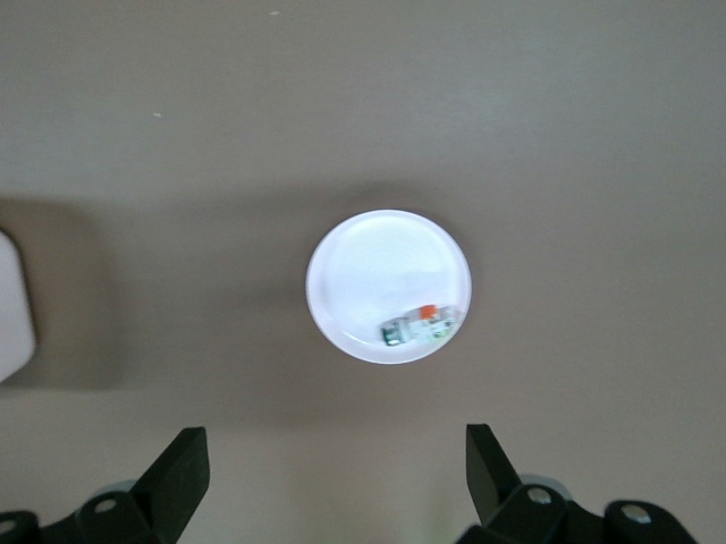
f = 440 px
To bring the tool in line with the white plate at column 387, row 263, nudge it right.
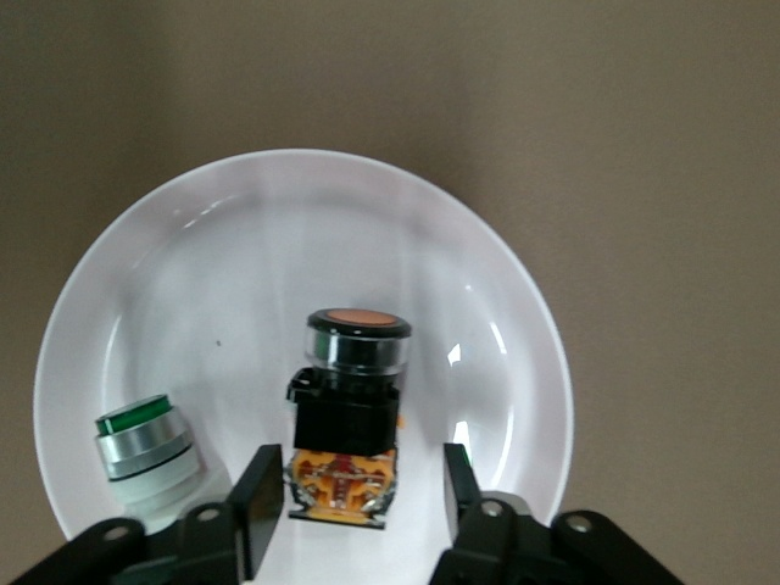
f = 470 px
To bring the tool in line with the white plate at column 188, row 301, nudge it left.
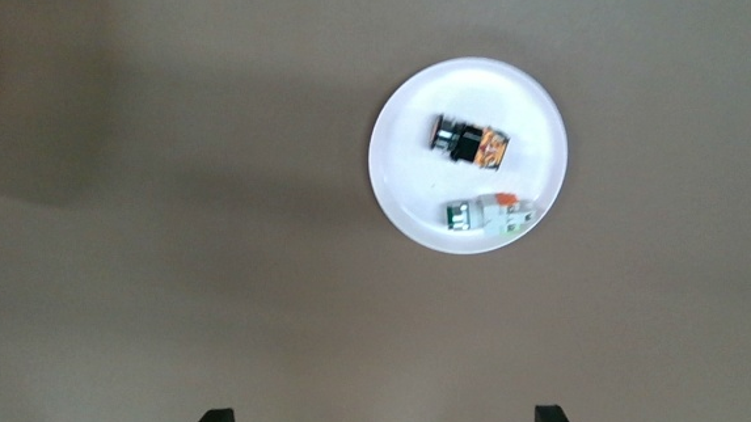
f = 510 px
To bring the tool in line with the white plate at column 486, row 92, nudge it right.
